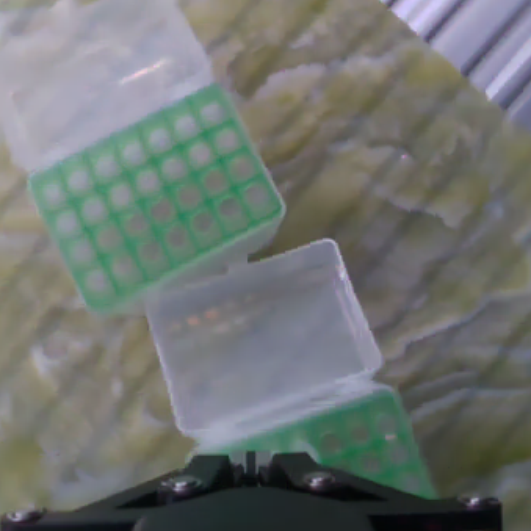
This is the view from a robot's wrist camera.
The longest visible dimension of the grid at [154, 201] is 0.122 m.
